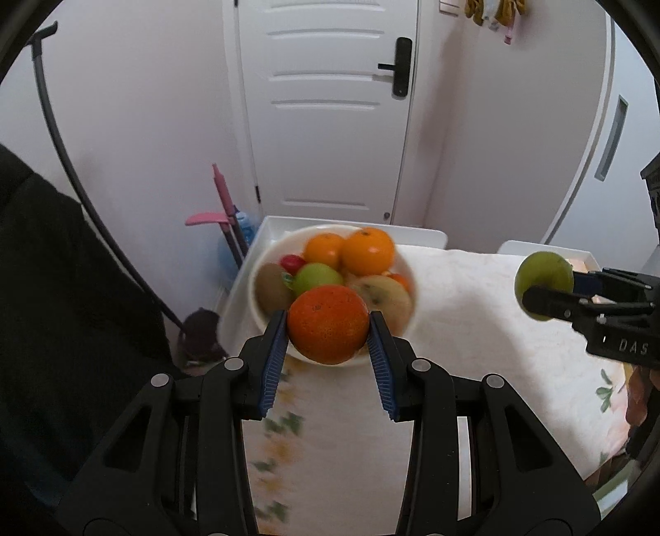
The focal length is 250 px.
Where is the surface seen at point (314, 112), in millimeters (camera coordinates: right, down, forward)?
(-61, -612, 999)

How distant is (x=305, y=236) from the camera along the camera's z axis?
13.43 inches

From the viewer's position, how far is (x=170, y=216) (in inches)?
27.99

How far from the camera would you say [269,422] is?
199 millimetres

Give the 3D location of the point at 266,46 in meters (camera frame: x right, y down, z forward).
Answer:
(-0.258, -0.854, 0.777)

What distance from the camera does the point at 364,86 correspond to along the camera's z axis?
2.920ft

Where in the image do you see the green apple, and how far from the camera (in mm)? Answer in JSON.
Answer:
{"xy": [544, 284], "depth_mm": 132}

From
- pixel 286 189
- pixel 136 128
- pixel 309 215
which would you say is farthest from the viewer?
pixel 309 215

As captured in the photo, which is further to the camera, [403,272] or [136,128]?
[136,128]

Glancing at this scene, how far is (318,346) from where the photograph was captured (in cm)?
10.5

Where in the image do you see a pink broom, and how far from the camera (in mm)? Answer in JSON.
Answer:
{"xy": [225, 207], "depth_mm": 467}

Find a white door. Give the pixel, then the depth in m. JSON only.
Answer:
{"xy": [326, 110], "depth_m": 0.986}

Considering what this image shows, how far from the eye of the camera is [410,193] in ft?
4.083

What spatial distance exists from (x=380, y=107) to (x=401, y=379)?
1.111 meters

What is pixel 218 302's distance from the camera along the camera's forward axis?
1077 mm

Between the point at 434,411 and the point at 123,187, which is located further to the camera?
the point at 123,187

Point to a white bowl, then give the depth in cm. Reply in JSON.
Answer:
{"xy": [406, 264], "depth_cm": 30.7}

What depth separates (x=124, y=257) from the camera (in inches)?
13.22

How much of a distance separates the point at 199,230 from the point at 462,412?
3.303 feet

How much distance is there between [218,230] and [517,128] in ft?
3.812

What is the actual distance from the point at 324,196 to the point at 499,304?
1121 millimetres
